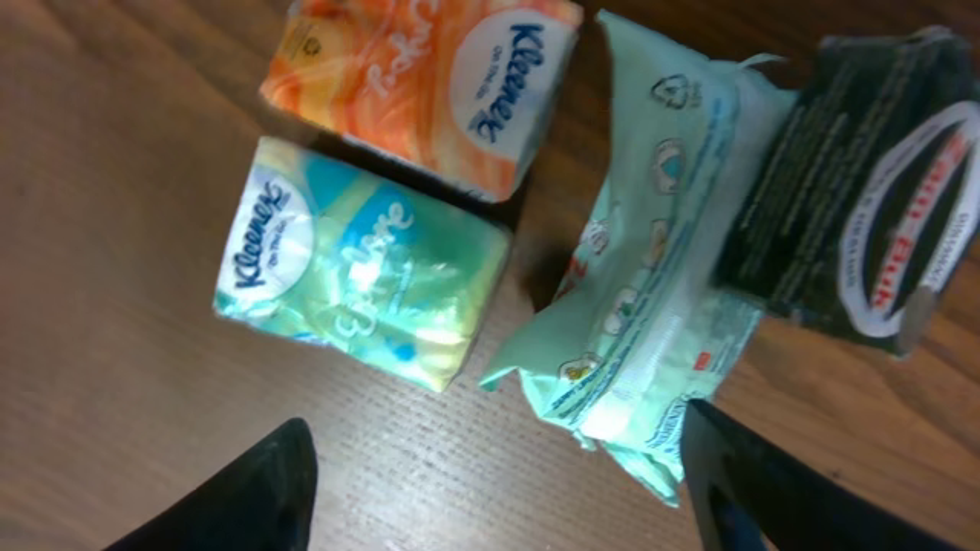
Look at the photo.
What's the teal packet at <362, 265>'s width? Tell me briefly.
Close to 48mm.

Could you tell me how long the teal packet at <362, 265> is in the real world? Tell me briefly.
71mm or so.

